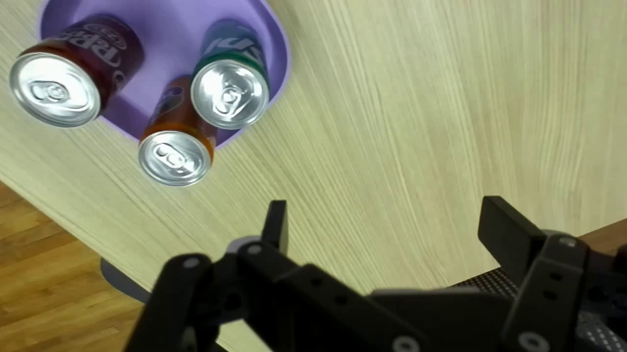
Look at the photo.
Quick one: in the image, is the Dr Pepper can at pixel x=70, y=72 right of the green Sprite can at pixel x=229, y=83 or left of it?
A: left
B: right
A
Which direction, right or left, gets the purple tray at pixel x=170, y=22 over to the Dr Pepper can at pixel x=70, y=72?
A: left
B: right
A
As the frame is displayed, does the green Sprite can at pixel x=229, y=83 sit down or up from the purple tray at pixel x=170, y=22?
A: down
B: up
A
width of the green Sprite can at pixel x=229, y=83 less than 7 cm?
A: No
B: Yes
B
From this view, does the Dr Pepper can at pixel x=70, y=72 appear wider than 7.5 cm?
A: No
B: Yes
A
